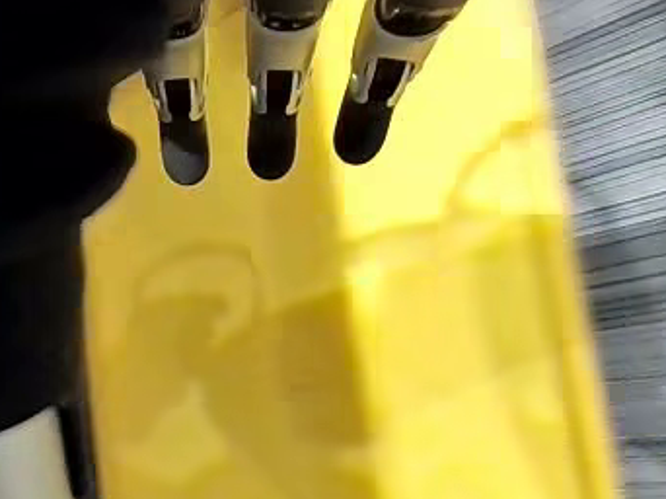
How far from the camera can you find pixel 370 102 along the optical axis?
14.3cm

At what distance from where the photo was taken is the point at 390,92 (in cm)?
14.0

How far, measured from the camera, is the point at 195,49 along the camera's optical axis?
12.7 cm

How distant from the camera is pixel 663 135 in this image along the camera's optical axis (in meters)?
0.56

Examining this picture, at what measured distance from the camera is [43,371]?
0.197ft

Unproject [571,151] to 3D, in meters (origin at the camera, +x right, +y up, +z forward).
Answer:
(0.212, 0.089, 0.585)

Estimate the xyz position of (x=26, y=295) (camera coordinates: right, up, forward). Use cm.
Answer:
(-3.1, -0.5, 5.6)

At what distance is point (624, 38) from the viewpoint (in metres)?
0.57

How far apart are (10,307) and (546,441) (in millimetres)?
205

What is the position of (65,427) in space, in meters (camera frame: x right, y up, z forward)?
(-0.032, -0.021, 0.066)

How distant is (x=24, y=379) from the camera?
2.28 inches

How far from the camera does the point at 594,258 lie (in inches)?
22.63

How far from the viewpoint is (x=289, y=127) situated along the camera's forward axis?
0.15 metres
